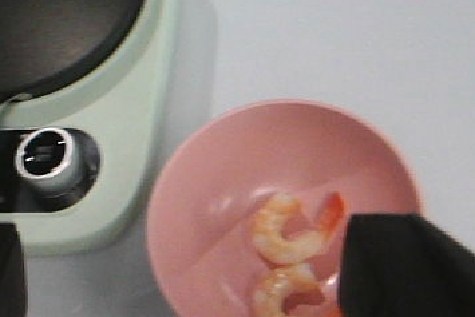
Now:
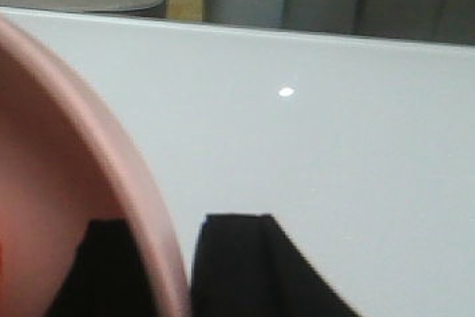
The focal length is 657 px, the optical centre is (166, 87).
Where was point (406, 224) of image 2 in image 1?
out of view
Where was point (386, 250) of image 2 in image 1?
out of view
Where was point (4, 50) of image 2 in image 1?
moved
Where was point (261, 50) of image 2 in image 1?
out of view
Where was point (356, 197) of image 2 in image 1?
out of view
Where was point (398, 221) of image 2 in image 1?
out of view
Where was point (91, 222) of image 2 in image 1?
on the gripper
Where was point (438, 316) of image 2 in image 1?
out of view
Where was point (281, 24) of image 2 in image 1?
out of view
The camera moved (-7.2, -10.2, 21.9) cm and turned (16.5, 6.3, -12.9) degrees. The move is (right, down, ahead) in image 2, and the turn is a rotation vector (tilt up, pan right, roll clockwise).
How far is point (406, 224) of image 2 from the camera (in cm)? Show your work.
In image 1: out of view, so can't triangulate
Estimated depth ≈ 39.1 cm
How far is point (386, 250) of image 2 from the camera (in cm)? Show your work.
In image 1: out of view, so can't triangulate
Estimated depth ≈ 37.5 cm
